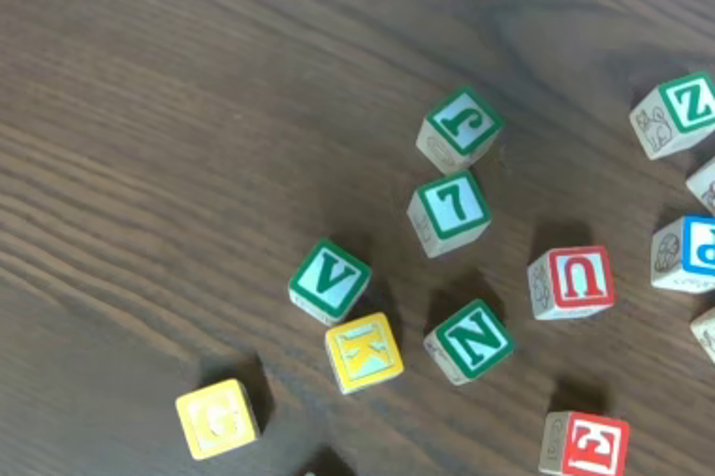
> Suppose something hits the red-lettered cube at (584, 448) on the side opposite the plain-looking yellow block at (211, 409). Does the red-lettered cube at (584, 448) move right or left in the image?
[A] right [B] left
B
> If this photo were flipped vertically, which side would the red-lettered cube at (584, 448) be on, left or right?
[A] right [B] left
A
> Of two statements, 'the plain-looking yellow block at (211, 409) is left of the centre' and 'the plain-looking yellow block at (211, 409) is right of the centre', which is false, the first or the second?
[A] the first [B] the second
B
